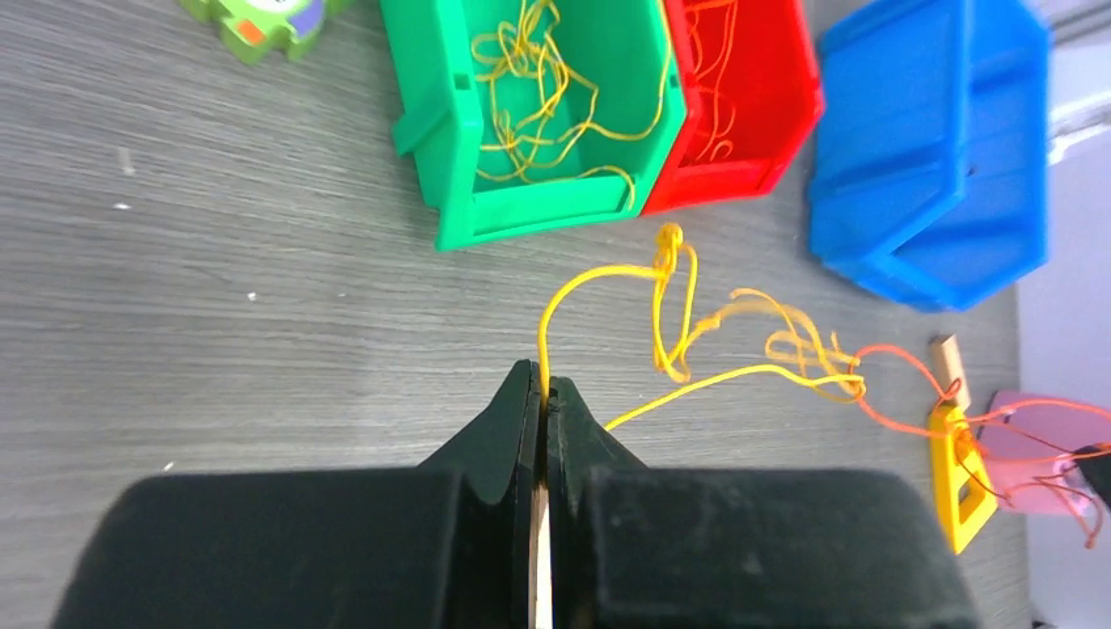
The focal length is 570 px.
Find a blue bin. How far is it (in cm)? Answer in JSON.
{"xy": [916, 198], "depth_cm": 37.8}
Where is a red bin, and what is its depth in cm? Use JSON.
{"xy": [734, 177], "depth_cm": 34.4}
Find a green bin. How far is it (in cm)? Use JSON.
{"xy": [524, 223], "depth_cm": 27.3}
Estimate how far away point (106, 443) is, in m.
0.21
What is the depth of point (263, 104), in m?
0.24
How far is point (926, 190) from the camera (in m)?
0.37
